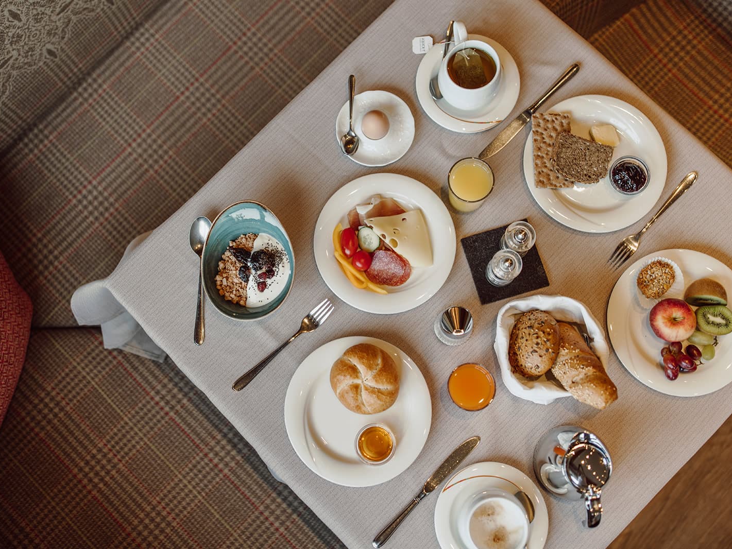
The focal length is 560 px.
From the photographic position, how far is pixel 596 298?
1.18 m

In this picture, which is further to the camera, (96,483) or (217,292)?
(96,483)

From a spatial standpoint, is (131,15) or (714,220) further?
(131,15)

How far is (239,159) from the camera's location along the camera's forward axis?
1175 millimetres

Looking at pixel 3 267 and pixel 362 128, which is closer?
pixel 362 128

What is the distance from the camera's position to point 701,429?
3.80 feet

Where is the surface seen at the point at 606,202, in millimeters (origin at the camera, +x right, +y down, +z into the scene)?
(505, -152, 1199)

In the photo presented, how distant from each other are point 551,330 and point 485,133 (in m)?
0.44

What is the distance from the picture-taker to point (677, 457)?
3.79 feet

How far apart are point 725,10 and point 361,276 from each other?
1.29m

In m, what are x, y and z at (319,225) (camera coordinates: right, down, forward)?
(-0.10, -0.10, 1.15)

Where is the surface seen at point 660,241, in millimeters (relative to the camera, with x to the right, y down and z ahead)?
(617, -69, 1203)

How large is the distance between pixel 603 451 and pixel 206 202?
0.91m

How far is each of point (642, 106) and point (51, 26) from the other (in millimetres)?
1435

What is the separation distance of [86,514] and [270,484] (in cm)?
47

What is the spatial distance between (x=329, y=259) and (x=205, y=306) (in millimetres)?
273

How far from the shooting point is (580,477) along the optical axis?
1020mm

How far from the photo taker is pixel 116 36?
62.2 inches

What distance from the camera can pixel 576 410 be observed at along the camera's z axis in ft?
3.80

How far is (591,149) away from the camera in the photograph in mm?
1177

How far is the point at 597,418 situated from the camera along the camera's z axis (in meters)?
1.16
